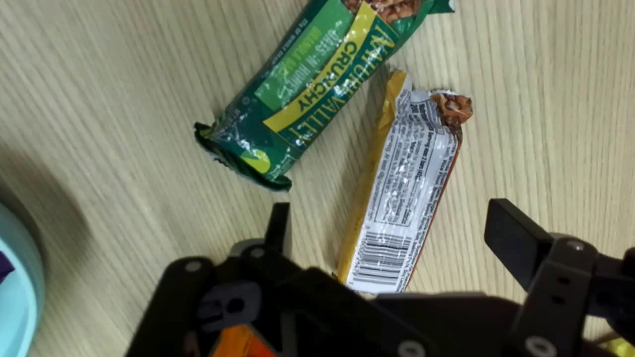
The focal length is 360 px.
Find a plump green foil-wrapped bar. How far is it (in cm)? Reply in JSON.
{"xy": [308, 94], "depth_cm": 15.7}
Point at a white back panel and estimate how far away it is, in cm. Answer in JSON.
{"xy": [406, 183], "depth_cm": 17.7}
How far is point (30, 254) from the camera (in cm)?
17.9
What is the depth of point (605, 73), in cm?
19.2
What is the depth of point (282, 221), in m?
0.139
